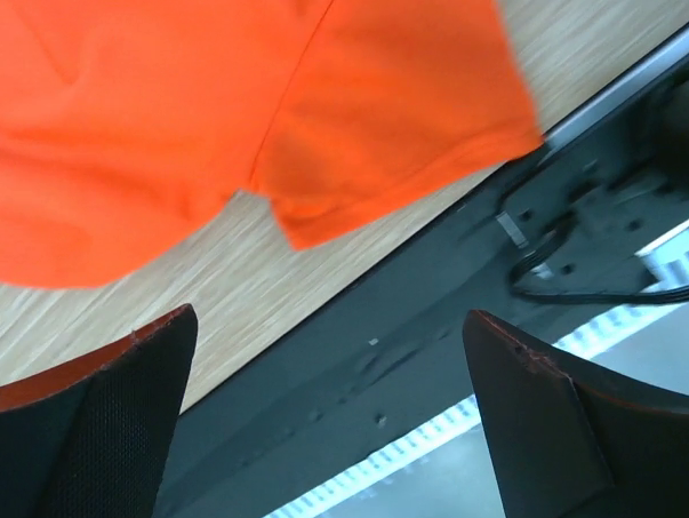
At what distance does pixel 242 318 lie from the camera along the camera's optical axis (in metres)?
0.294

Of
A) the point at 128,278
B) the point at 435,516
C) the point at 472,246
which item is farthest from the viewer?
the point at 435,516

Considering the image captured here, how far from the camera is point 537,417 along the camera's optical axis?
9.7cm

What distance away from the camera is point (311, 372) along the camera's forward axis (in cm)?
29.9

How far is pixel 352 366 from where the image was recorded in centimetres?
29.3

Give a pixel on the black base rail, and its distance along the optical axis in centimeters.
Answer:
[354,364], 29.2 centimeters

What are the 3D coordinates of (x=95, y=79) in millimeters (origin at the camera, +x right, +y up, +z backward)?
(-141, 102, -252)

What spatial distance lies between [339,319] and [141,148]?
0.157m

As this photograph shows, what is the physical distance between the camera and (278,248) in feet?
0.900

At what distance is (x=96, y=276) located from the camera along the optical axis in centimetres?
29.5

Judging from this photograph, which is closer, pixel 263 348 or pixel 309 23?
pixel 309 23

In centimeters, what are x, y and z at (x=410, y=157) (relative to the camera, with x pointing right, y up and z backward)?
(3.6, 5.5, -24.4)

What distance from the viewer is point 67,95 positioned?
25.7cm

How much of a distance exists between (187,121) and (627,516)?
256mm

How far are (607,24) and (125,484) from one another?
0.265 metres

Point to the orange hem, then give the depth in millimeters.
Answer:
(377, 169), 249 millimeters

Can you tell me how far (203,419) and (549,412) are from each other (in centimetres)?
28.7

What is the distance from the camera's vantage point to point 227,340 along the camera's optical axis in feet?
0.988

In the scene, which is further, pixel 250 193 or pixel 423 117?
pixel 250 193
